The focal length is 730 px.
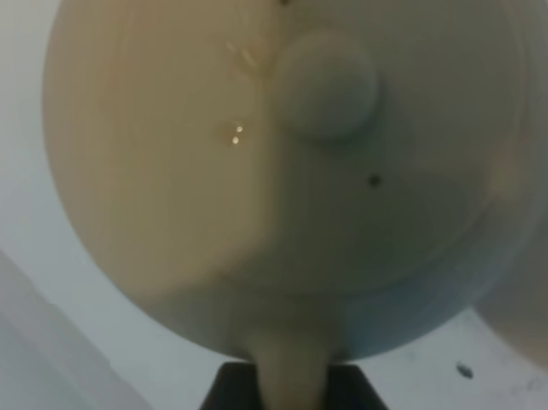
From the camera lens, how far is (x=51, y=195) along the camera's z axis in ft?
1.145

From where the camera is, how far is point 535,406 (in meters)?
0.275

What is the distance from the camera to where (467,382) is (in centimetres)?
28.7

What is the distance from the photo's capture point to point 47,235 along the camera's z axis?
36.3cm

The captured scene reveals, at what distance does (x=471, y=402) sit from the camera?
11.53 inches

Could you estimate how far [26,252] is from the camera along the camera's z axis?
15.04 inches

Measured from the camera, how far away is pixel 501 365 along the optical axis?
271mm

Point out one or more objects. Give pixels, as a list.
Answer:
- brown teapot (301, 134)

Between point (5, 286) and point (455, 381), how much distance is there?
237mm

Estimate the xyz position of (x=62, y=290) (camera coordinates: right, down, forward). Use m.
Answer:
(-0.109, 0.044, 0.380)

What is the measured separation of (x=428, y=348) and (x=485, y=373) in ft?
0.072

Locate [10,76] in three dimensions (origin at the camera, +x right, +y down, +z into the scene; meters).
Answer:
(-0.117, -0.057, 0.327)

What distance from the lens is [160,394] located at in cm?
38.3
